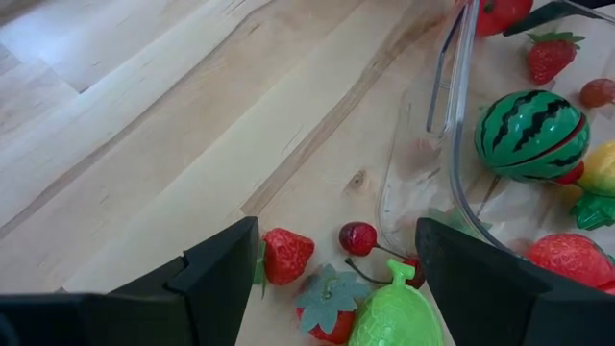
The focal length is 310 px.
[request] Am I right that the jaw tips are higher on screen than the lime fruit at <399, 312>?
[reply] yes
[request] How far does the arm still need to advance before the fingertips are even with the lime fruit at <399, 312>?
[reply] 3.1 cm
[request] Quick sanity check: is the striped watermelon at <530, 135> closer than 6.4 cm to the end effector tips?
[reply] no
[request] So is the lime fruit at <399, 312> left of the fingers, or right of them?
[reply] right
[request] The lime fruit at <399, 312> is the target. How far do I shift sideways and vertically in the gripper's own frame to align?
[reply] right: 3.6 cm / down: 6.7 cm
